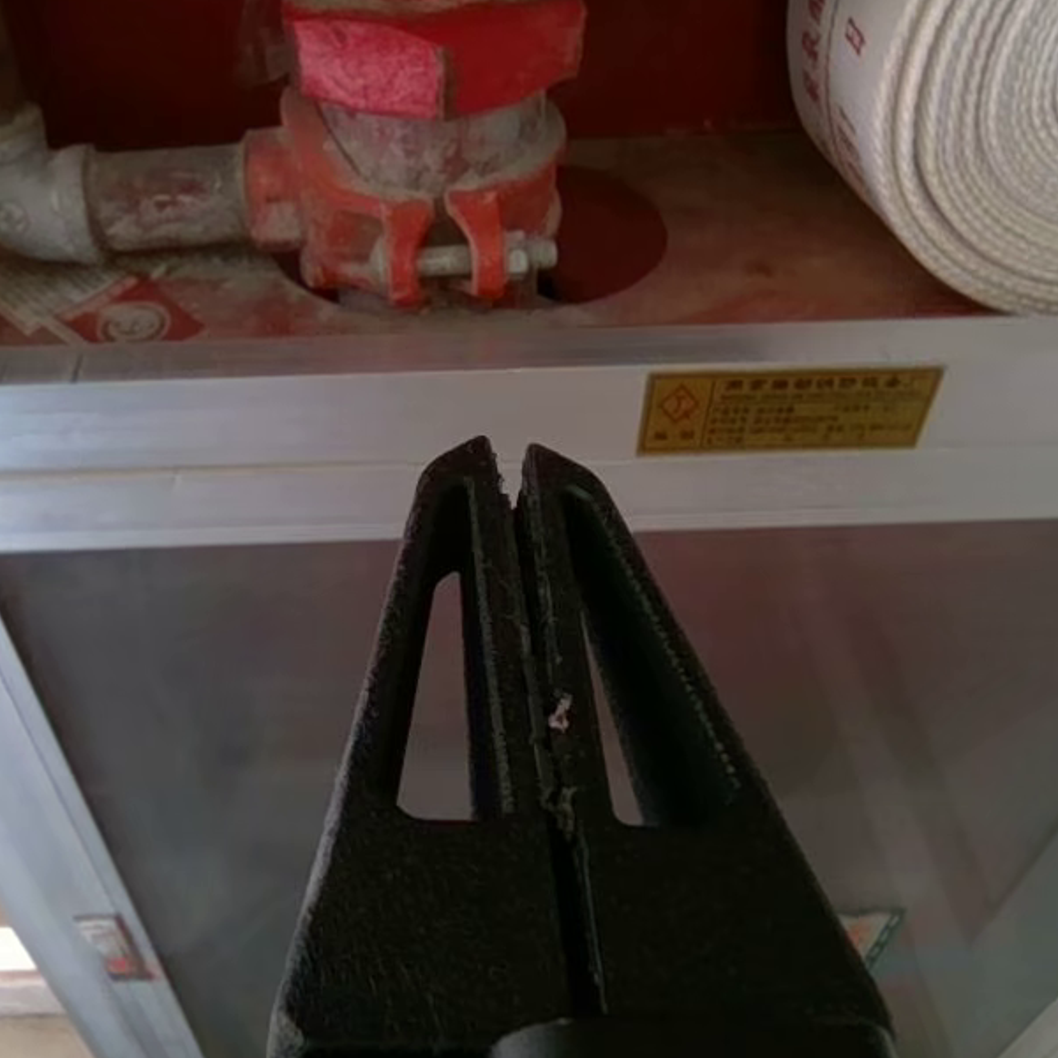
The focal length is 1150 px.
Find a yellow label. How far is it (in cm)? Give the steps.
Location: (789, 408)
Opposite edges: (640, 413), (931, 408)
Size in pixels = √((931 - 640)² + (413 - 408)²) = 291 px
True size ≈ 9.2 cm
Depth = focal length × true size / size in pixels = 1150 × 9.2 / 291 = 36.4 cm
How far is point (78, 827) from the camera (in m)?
0.545
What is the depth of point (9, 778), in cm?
51.3
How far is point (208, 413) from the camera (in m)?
0.362
